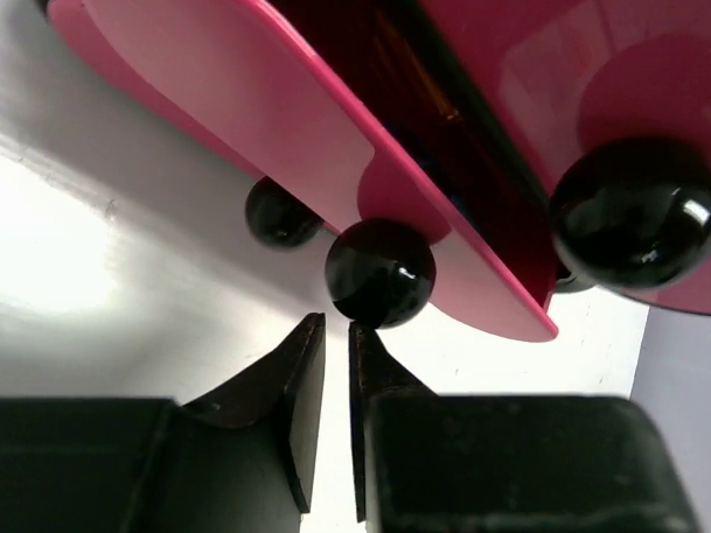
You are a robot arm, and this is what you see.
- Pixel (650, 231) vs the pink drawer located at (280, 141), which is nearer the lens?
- Pixel (650, 231)
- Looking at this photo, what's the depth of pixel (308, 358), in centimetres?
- ~10.8 centimetres
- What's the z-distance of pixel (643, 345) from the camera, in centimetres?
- ~75.9 centimetres
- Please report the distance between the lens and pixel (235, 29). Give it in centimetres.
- ~7.9 centimetres
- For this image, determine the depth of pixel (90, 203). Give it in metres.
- ~0.159 metres
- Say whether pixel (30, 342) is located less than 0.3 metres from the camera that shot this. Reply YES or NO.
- YES
